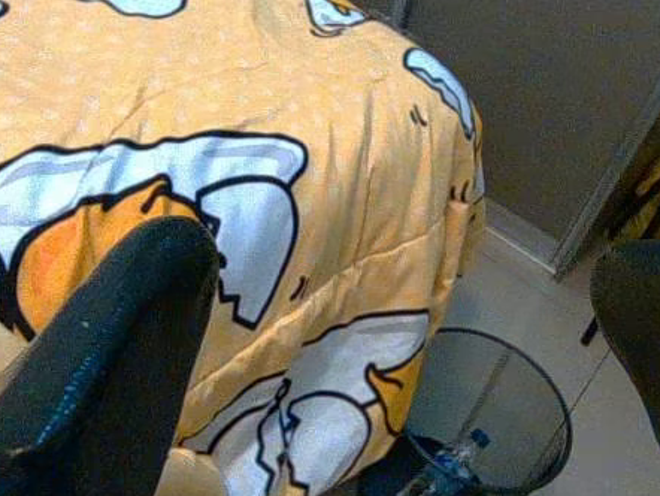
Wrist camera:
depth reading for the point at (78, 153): 403 millimeters
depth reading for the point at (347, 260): 555 millimeters
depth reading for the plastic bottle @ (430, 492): 848 millimeters
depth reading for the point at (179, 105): 466 millimeters
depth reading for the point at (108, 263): 84 millimeters
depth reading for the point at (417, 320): 629 millimeters
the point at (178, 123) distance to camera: 453 millimeters
